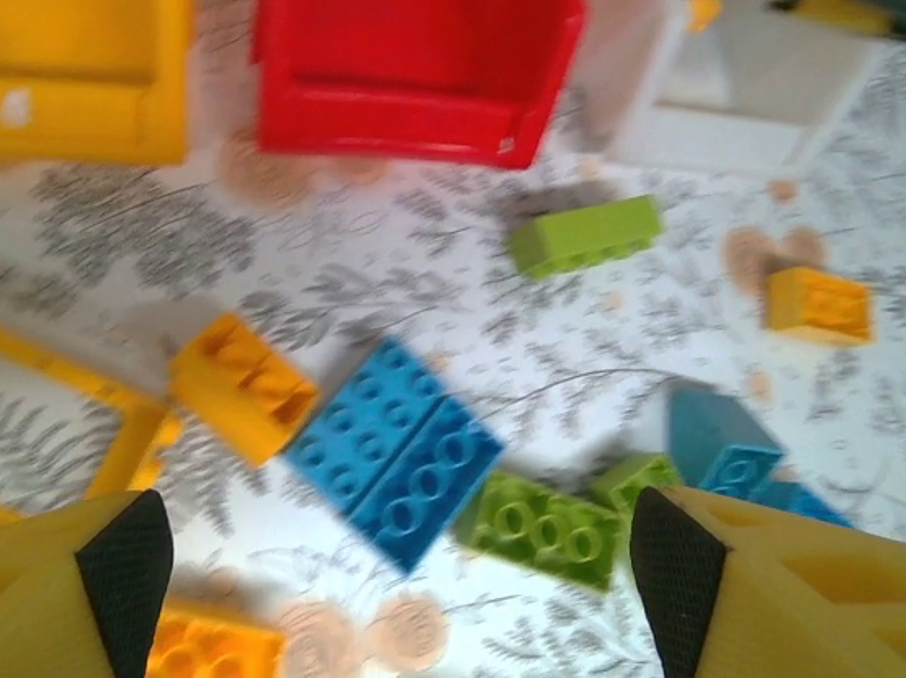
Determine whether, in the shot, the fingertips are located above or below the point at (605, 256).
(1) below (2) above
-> 1
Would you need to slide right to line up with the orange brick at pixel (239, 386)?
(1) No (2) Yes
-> 1
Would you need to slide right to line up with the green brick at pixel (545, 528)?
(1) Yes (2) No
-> 1
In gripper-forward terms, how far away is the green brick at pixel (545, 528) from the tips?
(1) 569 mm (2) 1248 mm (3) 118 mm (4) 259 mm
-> 3
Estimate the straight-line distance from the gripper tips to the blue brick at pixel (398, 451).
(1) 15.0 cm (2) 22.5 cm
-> 1
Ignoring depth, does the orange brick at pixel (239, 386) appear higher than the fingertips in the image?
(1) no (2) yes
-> 2
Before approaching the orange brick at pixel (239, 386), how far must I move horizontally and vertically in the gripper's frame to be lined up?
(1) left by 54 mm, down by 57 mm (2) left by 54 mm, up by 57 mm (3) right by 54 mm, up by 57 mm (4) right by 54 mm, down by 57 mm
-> 1
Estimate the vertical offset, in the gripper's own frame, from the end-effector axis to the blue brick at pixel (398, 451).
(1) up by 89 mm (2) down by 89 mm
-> 2
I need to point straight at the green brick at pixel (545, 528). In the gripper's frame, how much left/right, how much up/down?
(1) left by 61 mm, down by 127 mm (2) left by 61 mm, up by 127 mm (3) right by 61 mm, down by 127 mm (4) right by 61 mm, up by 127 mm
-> 3
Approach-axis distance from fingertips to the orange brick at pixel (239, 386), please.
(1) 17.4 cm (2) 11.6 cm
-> 2
